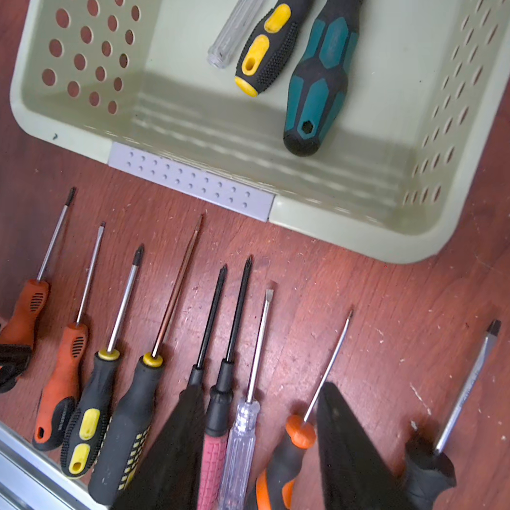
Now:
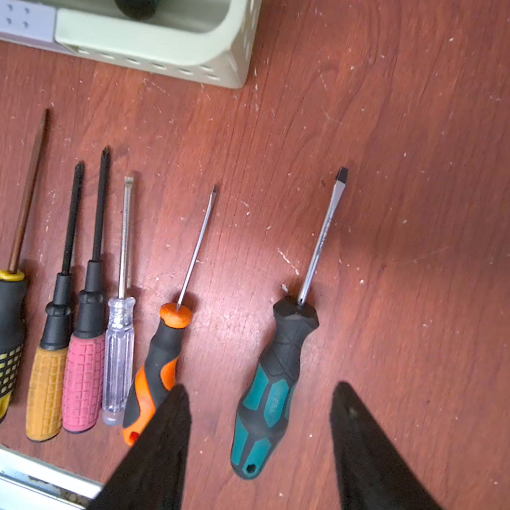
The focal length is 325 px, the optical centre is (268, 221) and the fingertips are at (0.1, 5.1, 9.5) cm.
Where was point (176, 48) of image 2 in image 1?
[375, 239]
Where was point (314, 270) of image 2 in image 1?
[455, 421]
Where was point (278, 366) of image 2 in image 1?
out of view
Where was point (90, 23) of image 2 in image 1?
[299, 208]
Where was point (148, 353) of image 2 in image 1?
[267, 462]
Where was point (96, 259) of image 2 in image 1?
[229, 359]
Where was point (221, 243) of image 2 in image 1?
[350, 365]
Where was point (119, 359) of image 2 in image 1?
[240, 462]
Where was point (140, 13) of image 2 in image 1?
[305, 152]
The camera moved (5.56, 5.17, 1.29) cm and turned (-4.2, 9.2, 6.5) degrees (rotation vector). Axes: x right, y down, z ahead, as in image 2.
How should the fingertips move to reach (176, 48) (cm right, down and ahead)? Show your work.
Match in image 1: (375, 239)
Lens distortion: small, but non-square pixels can throw off triangulation
Depth by eye ≈ 11.0 cm
Right of the camera ≈ -3.1 cm
Down from the camera ≈ -5.5 cm
From the fingertips = (right, down, depth) - fingertips = (-3.1, -5.5, 11.0) - (0.1, 5.1, 9.5) = (-3.2, -10.6, 1.5) cm
If I closed now, would that point be between the fingertips? no
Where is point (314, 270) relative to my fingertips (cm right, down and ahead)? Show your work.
Match in image 1: (455, 421)
Lens distortion: small, but non-square pixels can throw off triangulation
Depth by eye ≈ 18.7 cm
Right of the camera ≈ 2.6 cm
Down from the camera ≈ 2.6 cm
From the fingertips = (right, down, depth) - fingertips = (2.6, 2.6, 18.7) - (0.1, 5.1, 9.5) = (2.5, -2.5, 9.2) cm
If I closed now, would that point be between the fingertips? no
